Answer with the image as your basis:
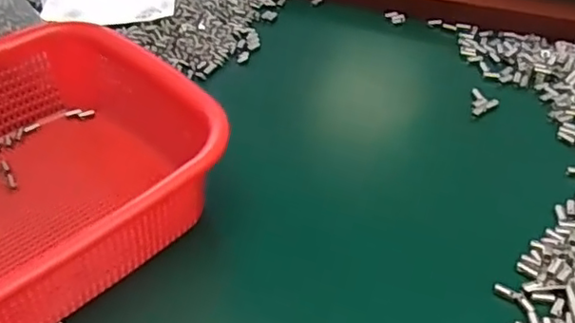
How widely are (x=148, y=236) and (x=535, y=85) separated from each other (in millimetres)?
333

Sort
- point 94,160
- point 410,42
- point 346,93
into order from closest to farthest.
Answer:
1. point 94,160
2. point 346,93
3. point 410,42

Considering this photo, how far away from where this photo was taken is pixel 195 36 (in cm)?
55.8

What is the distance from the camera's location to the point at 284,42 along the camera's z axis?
569 mm

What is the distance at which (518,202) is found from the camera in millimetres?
430

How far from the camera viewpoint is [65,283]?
0.33 meters

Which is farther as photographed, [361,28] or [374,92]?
[361,28]

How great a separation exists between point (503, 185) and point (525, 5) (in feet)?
0.72

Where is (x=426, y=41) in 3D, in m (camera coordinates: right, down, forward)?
(0.120, -0.106, 0.570)

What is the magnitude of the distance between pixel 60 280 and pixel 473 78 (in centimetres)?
36.6

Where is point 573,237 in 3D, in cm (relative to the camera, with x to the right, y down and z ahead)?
(17.3, 4.6, 40.0)

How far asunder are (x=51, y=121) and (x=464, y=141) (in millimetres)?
311

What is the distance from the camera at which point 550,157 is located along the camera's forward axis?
0.46 meters

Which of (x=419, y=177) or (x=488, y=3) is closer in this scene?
(x=419, y=177)

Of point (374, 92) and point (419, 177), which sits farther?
point (374, 92)

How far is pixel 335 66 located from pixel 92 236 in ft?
0.97

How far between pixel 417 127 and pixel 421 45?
0.11 m

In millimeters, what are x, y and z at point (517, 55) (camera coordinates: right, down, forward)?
(188, -88, 542)

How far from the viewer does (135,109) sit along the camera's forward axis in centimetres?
46.0

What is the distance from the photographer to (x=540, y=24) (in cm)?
57.1

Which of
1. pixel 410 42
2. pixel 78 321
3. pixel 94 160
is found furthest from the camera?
pixel 410 42

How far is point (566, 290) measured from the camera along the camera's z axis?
0.37 m

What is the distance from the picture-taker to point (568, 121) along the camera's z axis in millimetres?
485
